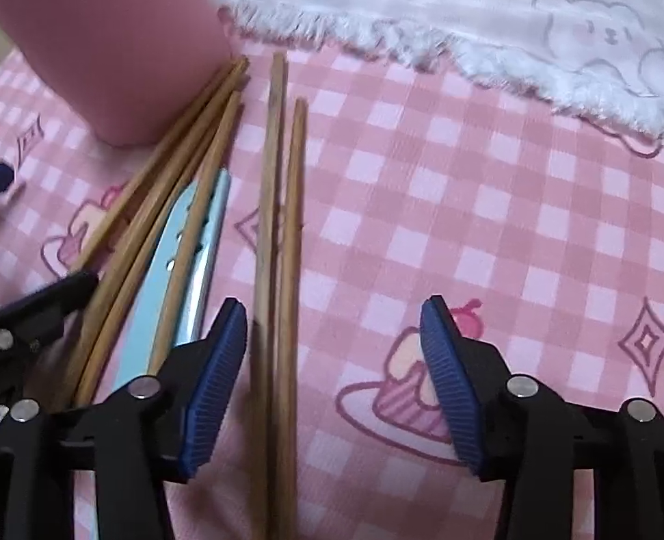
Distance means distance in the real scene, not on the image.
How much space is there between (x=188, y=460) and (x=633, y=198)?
6.60 inches

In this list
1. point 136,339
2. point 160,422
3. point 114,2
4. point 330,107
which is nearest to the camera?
point 160,422

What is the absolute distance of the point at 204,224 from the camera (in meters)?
0.15

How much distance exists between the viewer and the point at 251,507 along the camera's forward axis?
0.12 metres

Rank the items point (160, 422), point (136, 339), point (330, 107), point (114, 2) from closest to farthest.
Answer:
point (160, 422) → point (114, 2) → point (136, 339) → point (330, 107)

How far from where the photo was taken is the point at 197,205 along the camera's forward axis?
15.0cm

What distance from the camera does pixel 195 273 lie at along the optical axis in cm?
14.5

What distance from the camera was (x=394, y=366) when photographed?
5.19 inches

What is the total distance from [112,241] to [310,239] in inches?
3.28

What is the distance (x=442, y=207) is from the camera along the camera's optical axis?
14.4 cm

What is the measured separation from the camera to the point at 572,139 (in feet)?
0.47

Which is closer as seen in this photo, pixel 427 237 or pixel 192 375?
pixel 192 375

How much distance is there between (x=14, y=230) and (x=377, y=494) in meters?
0.20

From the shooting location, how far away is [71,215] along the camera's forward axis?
0.17 m

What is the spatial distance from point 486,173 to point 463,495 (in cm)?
11.2

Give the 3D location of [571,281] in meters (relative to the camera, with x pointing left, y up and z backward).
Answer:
(-0.082, -0.007, -0.130)

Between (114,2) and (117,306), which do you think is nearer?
(114,2)

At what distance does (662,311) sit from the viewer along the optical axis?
0.394 feet

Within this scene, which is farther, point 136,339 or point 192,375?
point 136,339

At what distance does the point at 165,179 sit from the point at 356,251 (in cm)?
8.1

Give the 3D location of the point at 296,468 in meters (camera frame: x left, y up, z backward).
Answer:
(0.011, -0.065, -0.126)

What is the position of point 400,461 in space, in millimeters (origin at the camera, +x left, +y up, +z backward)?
(-21, -61, -123)

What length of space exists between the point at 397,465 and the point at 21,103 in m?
0.28
